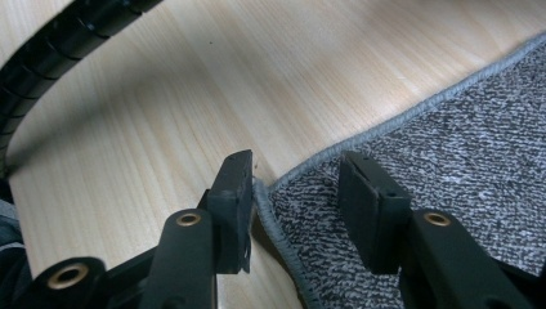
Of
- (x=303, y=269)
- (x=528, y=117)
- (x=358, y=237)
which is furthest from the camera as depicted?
(x=528, y=117)

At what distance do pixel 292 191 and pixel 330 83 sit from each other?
0.06 metres

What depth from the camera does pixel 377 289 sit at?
3.54 inches

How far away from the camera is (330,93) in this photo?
5.63 inches

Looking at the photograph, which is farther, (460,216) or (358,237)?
(460,216)

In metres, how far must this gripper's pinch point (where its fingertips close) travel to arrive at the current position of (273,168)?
0.02

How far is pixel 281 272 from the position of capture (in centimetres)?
11.2

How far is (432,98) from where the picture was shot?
0.14 metres

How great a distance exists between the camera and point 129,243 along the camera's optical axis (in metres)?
0.12

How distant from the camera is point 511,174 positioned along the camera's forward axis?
12.4 cm

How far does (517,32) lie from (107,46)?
230 mm

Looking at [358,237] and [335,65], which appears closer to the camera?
[358,237]

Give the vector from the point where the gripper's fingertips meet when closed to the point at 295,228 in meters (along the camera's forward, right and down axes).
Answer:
(0.005, 0.001, 0.025)

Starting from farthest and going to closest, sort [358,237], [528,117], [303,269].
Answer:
[528,117], [303,269], [358,237]

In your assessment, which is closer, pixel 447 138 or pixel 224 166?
pixel 224 166

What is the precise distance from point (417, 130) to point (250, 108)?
0.268 feet

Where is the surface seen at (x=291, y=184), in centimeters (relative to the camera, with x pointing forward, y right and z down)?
(12.5, 0.9, 1.4)

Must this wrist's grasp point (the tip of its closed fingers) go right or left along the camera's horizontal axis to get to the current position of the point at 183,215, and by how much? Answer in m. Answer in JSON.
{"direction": "left", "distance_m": 0.031}

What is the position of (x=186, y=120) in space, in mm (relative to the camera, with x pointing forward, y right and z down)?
(140, -43, -17)

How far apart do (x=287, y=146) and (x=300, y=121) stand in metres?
0.01

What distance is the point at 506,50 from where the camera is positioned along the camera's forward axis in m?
0.15

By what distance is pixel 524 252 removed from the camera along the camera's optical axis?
11.1cm

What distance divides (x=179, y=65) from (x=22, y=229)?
4.17 inches

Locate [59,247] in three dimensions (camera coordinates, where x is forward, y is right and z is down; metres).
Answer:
(0.119, -0.091, 0.040)

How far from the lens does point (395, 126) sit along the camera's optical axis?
134 millimetres

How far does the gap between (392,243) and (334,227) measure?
0.153 feet

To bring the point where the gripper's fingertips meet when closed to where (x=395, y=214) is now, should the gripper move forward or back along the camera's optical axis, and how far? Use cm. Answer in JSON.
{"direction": "back", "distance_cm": 4.3}
